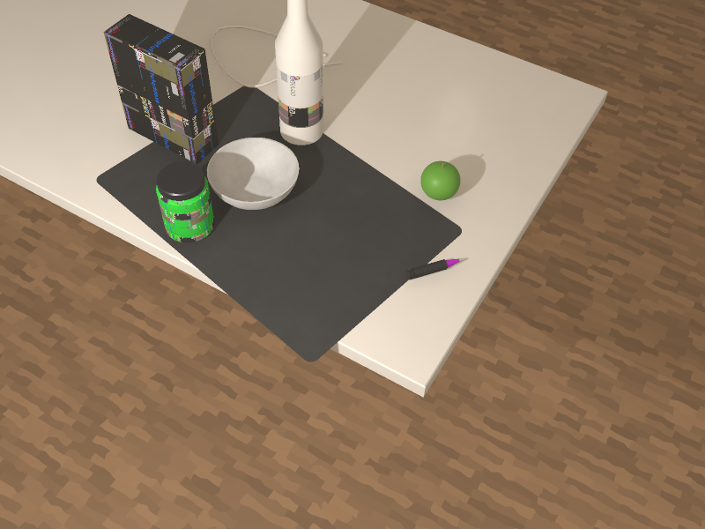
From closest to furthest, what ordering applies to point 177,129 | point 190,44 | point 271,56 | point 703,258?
point 190,44
point 177,129
point 271,56
point 703,258

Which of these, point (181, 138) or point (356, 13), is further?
point (356, 13)

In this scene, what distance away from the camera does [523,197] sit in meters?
1.358

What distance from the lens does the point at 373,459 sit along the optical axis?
2050 millimetres

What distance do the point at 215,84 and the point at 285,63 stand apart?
272mm

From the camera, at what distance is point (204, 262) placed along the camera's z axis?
49.52 inches

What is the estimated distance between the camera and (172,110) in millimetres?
1316

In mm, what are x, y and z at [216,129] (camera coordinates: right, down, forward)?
(-231, -230, 1387)

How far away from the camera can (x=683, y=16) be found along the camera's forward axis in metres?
3.234

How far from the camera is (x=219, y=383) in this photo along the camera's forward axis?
2.174 meters

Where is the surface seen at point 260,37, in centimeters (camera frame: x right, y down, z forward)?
(-18.1, -44.5, 160.4)

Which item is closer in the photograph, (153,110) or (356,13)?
(153,110)

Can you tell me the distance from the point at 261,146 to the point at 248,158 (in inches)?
1.13

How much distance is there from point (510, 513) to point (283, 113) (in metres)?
1.155

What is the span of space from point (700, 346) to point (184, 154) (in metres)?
1.596

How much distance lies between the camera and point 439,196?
4.321ft

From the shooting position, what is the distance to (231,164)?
4.462ft
